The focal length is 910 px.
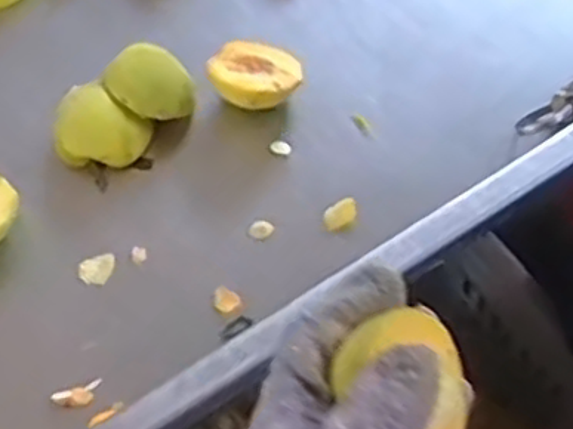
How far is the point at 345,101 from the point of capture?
0.595m

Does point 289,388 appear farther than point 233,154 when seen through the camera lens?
No

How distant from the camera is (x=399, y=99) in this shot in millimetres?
596

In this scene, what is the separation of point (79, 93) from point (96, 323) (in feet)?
0.472

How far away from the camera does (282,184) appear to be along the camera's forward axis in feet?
1.894

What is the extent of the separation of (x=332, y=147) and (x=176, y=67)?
111mm

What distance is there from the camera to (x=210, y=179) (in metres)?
0.578

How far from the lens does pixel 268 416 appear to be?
0.334 metres

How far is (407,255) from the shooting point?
48.2 centimetres

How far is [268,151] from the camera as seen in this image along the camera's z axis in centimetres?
59.0

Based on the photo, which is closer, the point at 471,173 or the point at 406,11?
the point at 471,173

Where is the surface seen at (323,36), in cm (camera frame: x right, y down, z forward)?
(2.6, -12.3, 62.6)

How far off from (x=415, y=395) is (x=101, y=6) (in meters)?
0.432

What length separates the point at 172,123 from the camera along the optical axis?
1.928 feet

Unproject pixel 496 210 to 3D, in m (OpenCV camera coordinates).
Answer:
(0.116, -0.002, 0.495)

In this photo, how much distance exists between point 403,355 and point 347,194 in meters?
0.247

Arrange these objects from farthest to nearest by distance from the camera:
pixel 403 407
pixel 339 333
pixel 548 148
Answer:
pixel 548 148
pixel 339 333
pixel 403 407

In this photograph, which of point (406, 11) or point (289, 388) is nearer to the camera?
point (289, 388)

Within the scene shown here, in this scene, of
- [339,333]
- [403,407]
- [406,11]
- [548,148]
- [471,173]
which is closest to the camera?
[403,407]

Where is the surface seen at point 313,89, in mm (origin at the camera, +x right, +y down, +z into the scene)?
(18, -82, 597)

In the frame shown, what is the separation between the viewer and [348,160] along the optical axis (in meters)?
0.577

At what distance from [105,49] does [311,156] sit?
0.162m

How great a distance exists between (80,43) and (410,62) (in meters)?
0.224
